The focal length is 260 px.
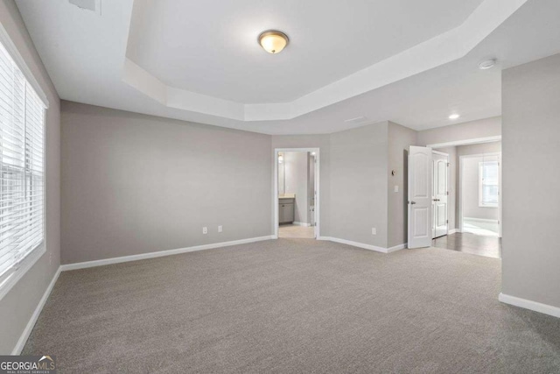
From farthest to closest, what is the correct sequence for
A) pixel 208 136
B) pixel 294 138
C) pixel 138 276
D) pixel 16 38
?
1. pixel 294 138
2. pixel 208 136
3. pixel 138 276
4. pixel 16 38

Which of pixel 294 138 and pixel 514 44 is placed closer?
pixel 514 44

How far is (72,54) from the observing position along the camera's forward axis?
8.18ft

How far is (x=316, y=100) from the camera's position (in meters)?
4.04

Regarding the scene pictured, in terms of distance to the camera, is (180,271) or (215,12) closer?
(215,12)

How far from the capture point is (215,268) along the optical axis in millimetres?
3902

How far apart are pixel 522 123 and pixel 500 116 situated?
2.52m

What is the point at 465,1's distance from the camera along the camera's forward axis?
2109mm

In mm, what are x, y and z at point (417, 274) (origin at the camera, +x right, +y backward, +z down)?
(1908, -3631, 1212)

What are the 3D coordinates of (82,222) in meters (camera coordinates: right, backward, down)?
(-2.94, -3.90, 0.53)

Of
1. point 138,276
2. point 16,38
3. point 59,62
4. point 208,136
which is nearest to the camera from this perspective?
point 16,38

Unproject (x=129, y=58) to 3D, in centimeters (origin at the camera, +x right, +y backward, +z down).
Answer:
(-174, -302, -148)

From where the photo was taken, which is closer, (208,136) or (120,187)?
(120,187)

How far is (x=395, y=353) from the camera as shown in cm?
192

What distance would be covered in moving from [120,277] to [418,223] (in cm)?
525

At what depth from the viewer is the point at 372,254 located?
4.69 m

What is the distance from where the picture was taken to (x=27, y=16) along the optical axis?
1953mm

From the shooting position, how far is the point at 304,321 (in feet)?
7.80

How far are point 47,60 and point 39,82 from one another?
251 mm

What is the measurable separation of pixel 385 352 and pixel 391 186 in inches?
139

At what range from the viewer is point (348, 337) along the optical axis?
2123 millimetres

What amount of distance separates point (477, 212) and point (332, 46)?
8.91 metres

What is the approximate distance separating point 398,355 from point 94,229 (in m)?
4.27
